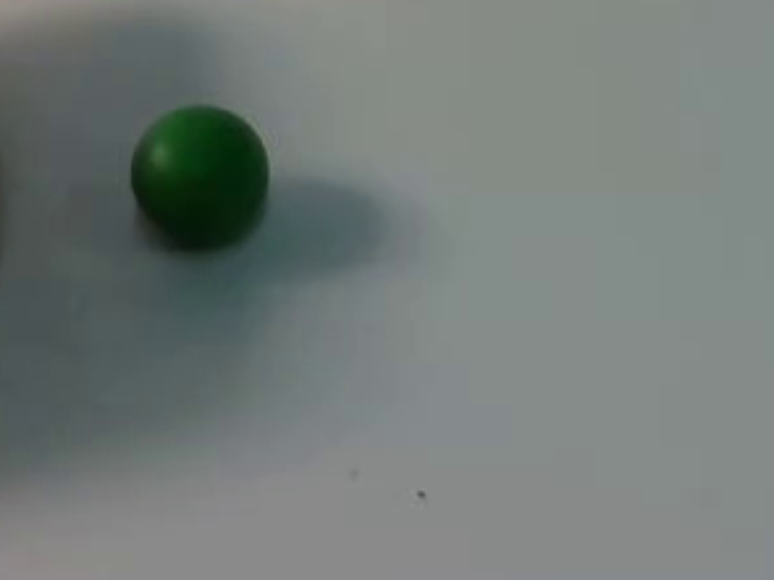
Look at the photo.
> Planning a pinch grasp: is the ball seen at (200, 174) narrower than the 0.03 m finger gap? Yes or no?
no
